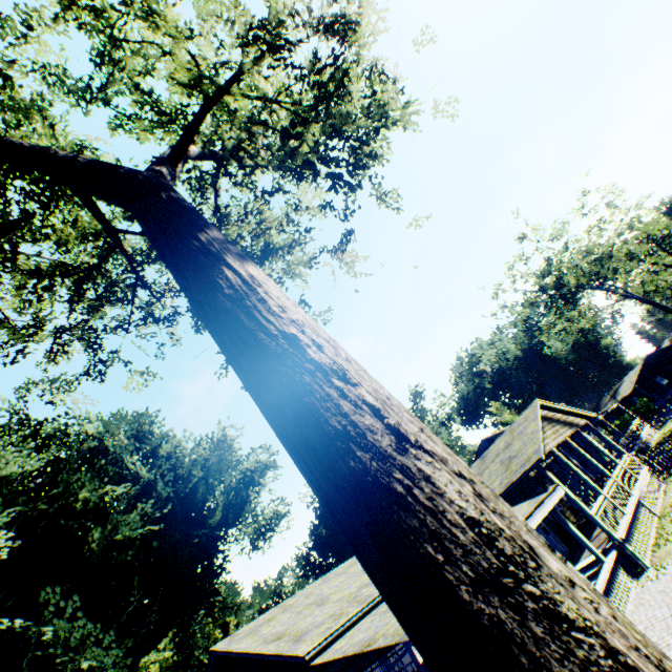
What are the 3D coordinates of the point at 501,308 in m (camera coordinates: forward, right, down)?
(43.81, 21.56, -3.63)

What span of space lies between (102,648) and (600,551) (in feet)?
101

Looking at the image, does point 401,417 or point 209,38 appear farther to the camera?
point 209,38

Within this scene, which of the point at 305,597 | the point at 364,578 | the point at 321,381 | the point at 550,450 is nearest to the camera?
the point at 321,381

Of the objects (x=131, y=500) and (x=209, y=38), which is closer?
(x=209, y=38)

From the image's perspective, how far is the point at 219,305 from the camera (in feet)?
6.58

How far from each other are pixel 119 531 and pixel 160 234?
116 ft

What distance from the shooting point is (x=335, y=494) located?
128 centimetres

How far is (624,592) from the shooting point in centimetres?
1084

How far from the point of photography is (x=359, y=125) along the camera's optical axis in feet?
23.9

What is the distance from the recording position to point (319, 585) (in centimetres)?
1513

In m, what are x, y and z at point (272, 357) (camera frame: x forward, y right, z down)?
(1.63, -0.31, 0.10)

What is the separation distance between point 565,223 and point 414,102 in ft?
118

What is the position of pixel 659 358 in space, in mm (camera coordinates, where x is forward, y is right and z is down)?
(53438, 51517, 3590)

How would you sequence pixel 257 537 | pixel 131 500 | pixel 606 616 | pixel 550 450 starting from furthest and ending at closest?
pixel 257 537 → pixel 131 500 → pixel 550 450 → pixel 606 616

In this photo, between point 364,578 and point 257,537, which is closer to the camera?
point 364,578

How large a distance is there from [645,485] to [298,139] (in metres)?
23.4

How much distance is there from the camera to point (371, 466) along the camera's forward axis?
1207mm

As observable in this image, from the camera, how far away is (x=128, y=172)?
358cm

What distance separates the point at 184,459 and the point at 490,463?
31507 millimetres

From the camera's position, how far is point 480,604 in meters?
0.93

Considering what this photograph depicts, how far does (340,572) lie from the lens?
51.8ft

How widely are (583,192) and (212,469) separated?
48.0 m
